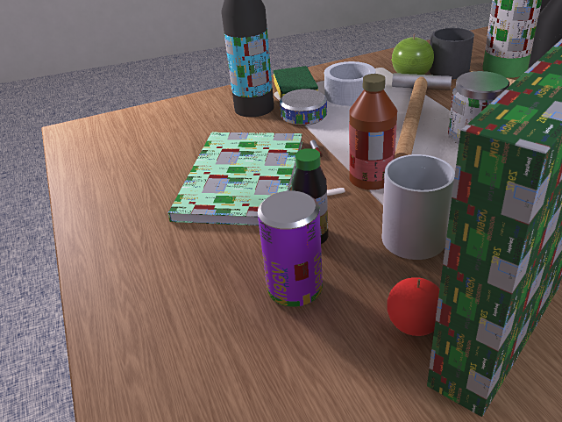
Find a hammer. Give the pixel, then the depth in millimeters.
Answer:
[416,104], 959 millimeters

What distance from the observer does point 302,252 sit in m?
0.58

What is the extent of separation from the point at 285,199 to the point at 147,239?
0.820 ft

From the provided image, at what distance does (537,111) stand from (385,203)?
30.0 cm

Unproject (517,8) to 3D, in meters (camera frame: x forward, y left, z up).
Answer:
(1.007, -0.436, 0.373)

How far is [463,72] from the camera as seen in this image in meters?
1.09

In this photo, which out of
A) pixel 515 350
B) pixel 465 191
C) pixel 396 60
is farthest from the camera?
pixel 396 60

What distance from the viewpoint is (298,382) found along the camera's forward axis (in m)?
0.55

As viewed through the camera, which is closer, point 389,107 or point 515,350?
point 515,350

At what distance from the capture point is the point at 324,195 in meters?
0.68

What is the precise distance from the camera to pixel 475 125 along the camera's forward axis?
14.68 inches

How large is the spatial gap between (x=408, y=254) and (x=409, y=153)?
0.22 meters

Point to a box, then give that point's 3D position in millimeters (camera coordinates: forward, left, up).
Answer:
(518, 213), at (373, -162, -2)

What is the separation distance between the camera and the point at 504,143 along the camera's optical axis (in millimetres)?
354

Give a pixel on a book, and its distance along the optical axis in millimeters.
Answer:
[236,177], 835 millimeters

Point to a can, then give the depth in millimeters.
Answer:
[303, 107], 961 millimeters

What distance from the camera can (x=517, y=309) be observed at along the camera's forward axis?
456mm

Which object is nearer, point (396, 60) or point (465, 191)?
point (465, 191)

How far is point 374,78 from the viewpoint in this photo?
0.74 metres

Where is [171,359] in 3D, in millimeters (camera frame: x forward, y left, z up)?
(589, 116, -157)

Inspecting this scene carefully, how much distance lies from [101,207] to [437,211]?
486 mm
